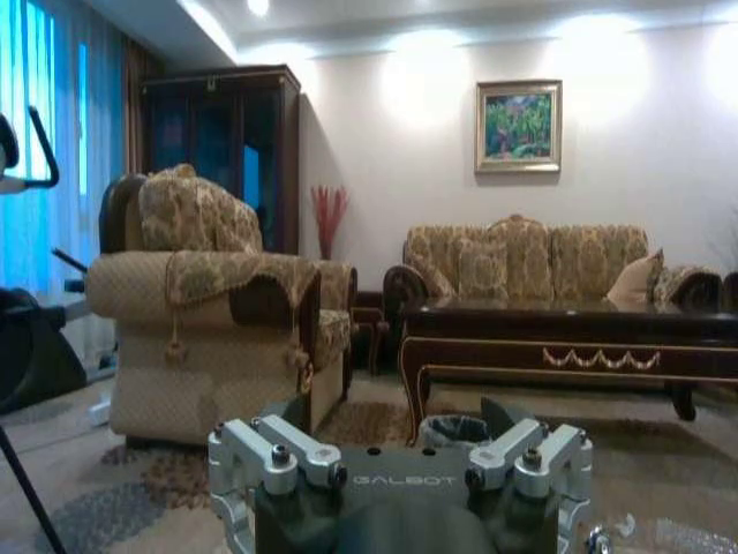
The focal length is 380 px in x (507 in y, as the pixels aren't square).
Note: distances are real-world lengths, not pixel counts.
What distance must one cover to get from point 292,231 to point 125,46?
82.45 inches

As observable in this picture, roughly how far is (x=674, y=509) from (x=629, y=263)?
2128 mm

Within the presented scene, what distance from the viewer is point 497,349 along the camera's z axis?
5.146 feet

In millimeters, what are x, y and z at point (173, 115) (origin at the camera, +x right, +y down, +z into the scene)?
(-1958, -1177, 3592)

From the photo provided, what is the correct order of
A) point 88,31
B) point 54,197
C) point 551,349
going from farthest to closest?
point 88,31, point 54,197, point 551,349

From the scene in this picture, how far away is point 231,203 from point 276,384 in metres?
0.987

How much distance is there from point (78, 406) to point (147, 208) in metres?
1.127

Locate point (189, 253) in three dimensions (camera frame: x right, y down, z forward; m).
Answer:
(-0.761, -0.075, 1.520)

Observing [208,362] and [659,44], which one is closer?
[208,362]

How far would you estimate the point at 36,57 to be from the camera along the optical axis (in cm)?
289.8

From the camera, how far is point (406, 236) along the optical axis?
11.871 feet

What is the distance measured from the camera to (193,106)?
355.3 centimetres

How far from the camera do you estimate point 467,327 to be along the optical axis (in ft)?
5.201

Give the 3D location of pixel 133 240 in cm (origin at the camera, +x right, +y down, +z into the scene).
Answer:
(-107.5, -12.3, 164.0)

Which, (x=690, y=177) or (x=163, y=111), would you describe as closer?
(x=690, y=177)

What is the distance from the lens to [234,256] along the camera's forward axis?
147.2cm

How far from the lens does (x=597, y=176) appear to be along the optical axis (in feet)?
11.014

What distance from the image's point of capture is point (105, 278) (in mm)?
1516

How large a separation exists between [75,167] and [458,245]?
334.2cm

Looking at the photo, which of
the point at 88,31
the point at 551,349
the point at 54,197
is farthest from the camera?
the point at 88,31

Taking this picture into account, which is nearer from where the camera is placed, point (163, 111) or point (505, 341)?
point (505, 341)

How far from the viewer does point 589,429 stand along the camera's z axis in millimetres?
1890

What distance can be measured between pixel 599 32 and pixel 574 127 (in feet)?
2.182
